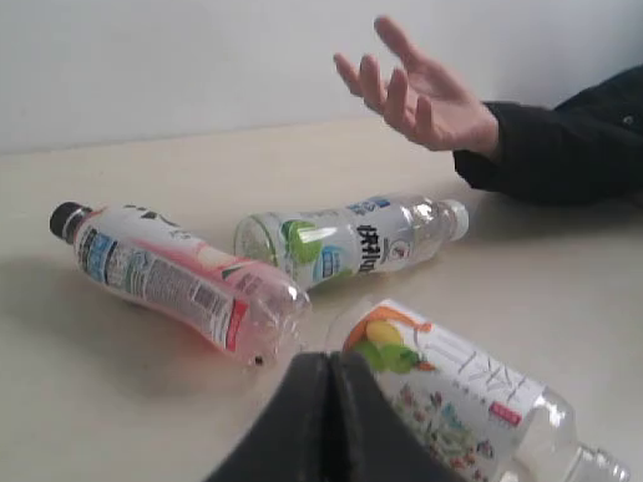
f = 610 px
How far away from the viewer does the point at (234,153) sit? 722 millimetres.
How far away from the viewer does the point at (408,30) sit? 887 millimetres.
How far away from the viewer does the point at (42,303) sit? 443 millimetres.
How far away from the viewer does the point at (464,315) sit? 513 millimetres.
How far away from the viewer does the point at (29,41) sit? 592 millimetres.
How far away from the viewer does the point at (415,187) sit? 720 millimetres.
